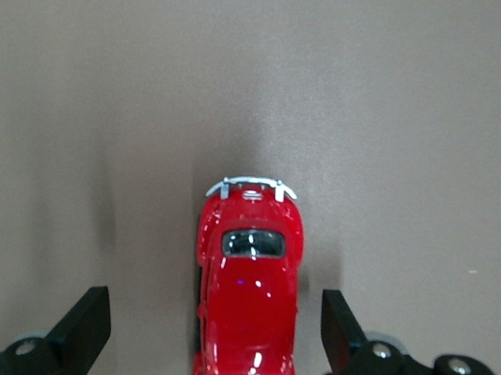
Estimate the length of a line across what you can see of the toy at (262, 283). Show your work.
True size: about 3.8 cm
Endpoints: (200, 282), (297, 285)
Apparent size = sqrt((297 - 200)^2 + (285 - 282)^2) = 97 px
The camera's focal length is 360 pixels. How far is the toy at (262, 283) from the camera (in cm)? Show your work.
Depth = focal length * true size / apparent size = 360 * 3.8 / 97 = 14.1 cm
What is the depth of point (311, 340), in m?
0.169
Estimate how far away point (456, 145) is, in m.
0.171
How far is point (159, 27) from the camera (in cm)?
16.2
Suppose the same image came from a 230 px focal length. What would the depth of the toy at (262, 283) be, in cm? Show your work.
Depth = focal length * true size / apparent size = 230 * 3.8 / 97 = 9.0 cm
